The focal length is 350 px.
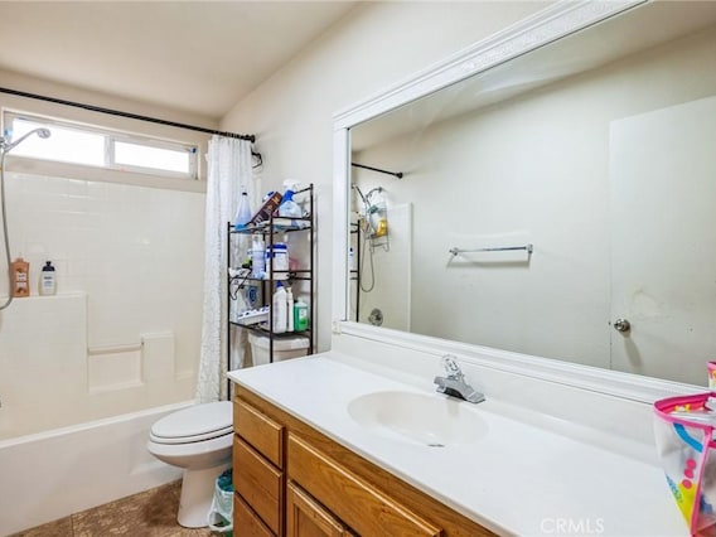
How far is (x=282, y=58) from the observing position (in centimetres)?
202

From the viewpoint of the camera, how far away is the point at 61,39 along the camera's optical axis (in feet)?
5.90

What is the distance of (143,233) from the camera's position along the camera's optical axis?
8.40 feet

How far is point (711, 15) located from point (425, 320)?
46.7 inches

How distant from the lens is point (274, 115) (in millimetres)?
2184

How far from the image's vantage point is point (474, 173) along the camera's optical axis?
1.49 metres

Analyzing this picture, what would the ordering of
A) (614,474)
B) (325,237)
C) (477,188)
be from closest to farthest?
(614,474) → (477,188) → (325,237)

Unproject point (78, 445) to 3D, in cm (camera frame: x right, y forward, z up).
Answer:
(-152, 185, -96)

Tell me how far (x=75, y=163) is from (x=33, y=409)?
5.30ft

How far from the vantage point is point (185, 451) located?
1622mm

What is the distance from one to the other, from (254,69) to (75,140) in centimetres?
140

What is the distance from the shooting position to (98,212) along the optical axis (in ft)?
7.82

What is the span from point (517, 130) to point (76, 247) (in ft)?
8.87

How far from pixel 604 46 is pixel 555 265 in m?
0.67

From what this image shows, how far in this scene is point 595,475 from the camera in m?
0.76

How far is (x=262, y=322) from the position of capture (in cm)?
195

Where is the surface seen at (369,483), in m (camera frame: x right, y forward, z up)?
(0.03, 0.84, -0.51)

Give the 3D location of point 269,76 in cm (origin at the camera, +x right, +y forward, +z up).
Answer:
(-56, 221, 121)

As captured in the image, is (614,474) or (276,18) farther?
(276,18)

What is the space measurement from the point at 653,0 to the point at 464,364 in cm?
109

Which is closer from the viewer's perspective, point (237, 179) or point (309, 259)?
point (309, 259)

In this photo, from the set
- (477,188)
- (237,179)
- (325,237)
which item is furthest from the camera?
(237,179)

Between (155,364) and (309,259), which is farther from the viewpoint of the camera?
(155,364)
